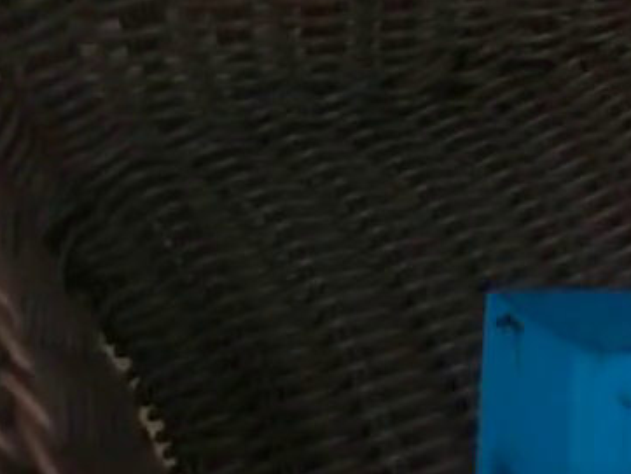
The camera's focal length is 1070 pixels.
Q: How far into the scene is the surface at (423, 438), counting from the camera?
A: 23.8 centimetres
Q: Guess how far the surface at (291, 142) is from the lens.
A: 26.9 centimetres
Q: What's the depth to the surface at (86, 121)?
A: 23.7 centimetres
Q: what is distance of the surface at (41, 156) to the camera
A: 23.0 centimetres
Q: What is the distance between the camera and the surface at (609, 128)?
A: 29.3 centimetres
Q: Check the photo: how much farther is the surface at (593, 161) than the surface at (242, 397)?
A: 5.1 centimetres
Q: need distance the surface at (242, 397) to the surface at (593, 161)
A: 11.7 centimetres
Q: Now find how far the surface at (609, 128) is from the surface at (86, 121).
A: 14.2 centimetres
